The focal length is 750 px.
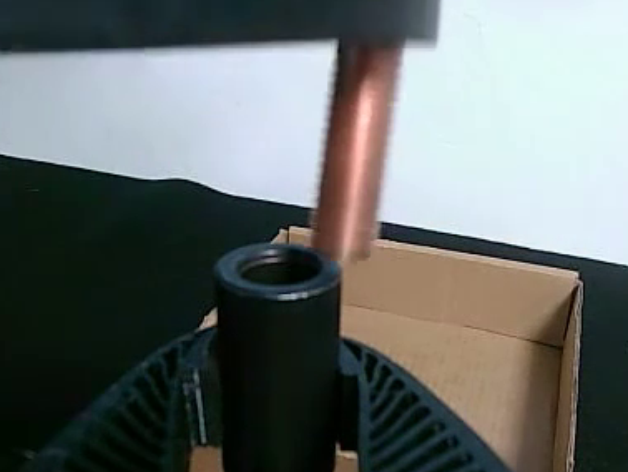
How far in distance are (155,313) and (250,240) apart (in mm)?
98

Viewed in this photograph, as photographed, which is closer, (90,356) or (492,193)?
(90,356)

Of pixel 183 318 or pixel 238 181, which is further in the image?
pixel 238 181

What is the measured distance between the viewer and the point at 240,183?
541mm

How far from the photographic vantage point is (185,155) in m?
0.550

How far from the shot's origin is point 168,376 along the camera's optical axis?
0.374 ft

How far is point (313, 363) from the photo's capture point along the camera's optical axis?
0.367ft

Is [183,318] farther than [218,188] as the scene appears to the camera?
No

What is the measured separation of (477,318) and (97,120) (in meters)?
0.334

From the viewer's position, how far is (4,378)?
0.353m

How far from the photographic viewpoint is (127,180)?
1.849 feet

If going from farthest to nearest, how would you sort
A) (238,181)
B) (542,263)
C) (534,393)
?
(238,181)
(542,263)
(534,393)

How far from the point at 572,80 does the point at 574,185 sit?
0.207ft

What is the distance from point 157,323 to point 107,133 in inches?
8.94

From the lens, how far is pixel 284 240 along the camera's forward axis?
1.315ft

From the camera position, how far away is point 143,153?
1.850 ft

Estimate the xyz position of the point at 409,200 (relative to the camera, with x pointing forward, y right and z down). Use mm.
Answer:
(494, 63, -24)

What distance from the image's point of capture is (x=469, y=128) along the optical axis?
456 mm

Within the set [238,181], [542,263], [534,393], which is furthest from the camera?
[238,181]

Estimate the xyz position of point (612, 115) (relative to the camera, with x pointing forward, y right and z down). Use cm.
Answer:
(42.0, 16.7, -6.8)

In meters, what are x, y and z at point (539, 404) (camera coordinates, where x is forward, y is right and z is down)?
(0.337, 0.101, 0.076)

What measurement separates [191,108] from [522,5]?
0.774ft

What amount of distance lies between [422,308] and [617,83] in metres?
0.165
